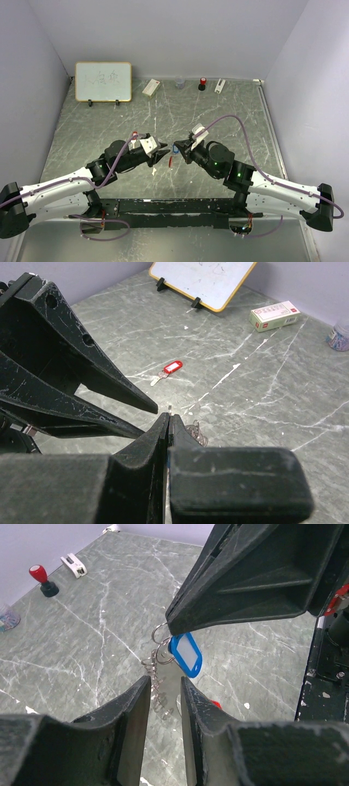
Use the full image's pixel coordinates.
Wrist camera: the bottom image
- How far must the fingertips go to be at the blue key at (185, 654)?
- 2.2 centimetres
